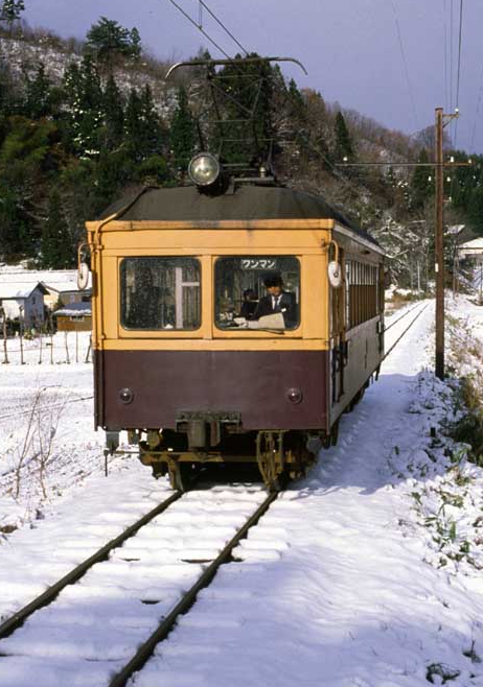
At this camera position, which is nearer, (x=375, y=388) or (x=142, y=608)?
(x=142, y=608)

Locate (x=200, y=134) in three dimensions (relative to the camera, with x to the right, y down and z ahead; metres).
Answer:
(-0.44, -2.26, 10.03)

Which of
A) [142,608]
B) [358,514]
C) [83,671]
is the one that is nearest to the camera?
[83,671]

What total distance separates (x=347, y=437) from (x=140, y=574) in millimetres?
6921

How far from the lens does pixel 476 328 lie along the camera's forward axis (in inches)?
1779

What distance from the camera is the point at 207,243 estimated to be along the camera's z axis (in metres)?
8.88

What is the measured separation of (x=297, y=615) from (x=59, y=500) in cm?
445

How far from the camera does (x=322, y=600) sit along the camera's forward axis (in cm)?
625

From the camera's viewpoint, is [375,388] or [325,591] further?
[375,388]

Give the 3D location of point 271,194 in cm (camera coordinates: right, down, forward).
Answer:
(29, -144, 897)

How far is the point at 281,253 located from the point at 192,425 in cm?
185

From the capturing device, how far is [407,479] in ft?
35.6

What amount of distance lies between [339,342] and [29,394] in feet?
44.6

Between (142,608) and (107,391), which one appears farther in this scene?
(107,391)

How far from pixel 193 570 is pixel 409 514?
127 inches

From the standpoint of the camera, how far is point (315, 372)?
8890 mm

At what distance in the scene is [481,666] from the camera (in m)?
5.63

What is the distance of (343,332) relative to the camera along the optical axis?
1033 centimetres

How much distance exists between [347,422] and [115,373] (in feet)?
20.9

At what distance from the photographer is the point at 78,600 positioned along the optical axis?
6047mm

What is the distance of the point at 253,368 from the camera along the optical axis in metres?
8.94

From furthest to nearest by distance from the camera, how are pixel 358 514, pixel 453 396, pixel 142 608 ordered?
1. pixel 453 396
2. pixel 358 514
3. pixel 142 608

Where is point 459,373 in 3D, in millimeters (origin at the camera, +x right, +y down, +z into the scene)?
(5227, 714, 22226)
